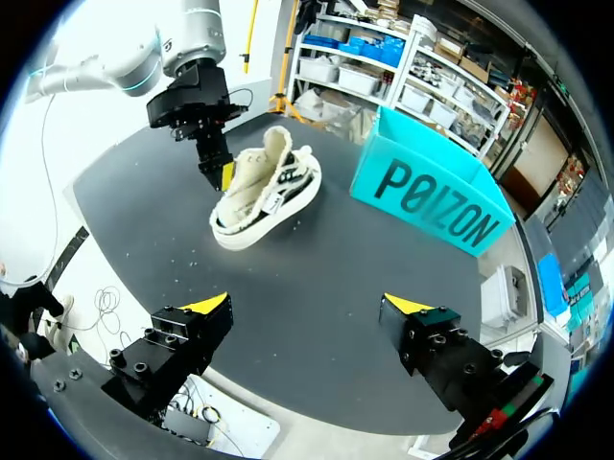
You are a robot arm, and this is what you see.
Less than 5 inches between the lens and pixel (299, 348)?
No
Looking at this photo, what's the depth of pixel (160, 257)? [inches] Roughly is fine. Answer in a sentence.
The distance from the camera to pixel (160, 257) is 10 inches.
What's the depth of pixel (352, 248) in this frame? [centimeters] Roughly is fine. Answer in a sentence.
From the viewpoint of this photo, pixel (352, 248) is 35 centimeters away.
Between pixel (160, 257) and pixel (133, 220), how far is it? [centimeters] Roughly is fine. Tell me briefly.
Straight-line distance, pixel (133, 220) to pixel (160, 257): 12 centimeters.
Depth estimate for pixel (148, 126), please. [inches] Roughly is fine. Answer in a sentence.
Along the camera's viewing axis, pixel (148, 126) is 20 inches out.
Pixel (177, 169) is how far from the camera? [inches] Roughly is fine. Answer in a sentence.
The camera sees pixel (177, 169) at a depth of 16 inches.
